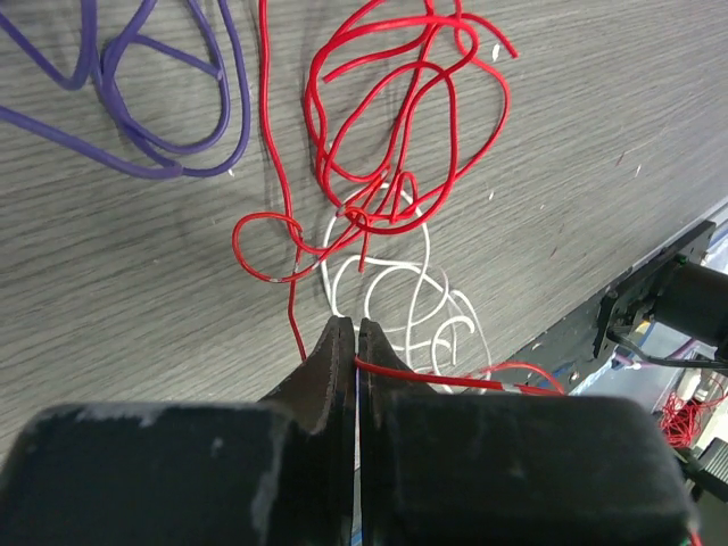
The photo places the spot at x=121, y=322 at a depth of 12.5 cm.
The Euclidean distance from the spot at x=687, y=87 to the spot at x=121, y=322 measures 35.6 cm.
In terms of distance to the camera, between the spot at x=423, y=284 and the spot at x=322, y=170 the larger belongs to the spot at x=423, y=284.
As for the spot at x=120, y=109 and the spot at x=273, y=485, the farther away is the spot at x=120, y=109.
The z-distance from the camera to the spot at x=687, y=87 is 29.2 cm.
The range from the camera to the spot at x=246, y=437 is 3.2 cm.
